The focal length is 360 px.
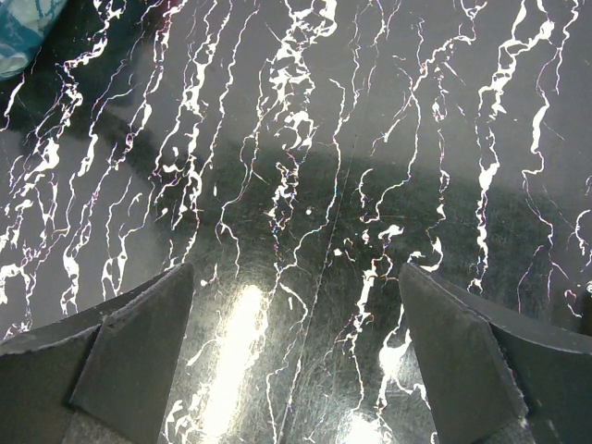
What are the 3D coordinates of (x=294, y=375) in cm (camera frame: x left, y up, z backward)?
(0.5, -13.5, -32.6)

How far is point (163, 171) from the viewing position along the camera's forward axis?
395mm

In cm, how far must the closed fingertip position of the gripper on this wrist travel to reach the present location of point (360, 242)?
20.0

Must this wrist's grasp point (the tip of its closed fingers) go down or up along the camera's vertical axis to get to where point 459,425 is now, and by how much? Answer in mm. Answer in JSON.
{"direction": "down", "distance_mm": 34}

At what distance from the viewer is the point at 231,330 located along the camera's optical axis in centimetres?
34.5

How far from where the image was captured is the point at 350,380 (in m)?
0.317

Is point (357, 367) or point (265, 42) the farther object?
point (265, 42)

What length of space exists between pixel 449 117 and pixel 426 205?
0.091 metres

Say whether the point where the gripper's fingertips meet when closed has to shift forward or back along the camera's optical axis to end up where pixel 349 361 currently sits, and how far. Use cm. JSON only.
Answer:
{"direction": "forward", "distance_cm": 17.1}

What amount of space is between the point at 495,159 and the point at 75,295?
44.5 cm

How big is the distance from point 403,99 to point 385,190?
9.7 centimetres

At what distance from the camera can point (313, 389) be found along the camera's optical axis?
321 millimetres

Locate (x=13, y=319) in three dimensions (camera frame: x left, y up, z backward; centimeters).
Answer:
(31.3, -10.2, -39.1)

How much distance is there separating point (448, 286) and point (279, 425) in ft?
0.874

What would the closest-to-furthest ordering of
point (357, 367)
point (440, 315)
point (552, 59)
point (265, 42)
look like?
1. point (440, 315)
2. point (357, 367)
3. point (552, 59)
4. point (265, 42)

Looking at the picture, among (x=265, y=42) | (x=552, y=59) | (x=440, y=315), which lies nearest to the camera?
(x=440, y=315)

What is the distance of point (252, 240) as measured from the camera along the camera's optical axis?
1.182 ft

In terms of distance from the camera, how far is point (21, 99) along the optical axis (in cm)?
45.5

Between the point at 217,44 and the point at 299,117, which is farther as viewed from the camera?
the point at 217,44

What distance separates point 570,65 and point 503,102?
0.230 feet

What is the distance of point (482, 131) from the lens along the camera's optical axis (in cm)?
34.1

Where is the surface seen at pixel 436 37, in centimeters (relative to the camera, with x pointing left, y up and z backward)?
(-14.1, 19.4, -37.0)

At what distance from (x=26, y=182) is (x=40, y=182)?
20 mm

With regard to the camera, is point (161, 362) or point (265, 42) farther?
point (265, 42)

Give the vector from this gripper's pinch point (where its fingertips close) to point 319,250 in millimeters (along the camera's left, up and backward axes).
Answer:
(-21, -4, -196)

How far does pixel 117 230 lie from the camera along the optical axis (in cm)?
39.0

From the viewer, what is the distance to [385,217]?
1.119ft
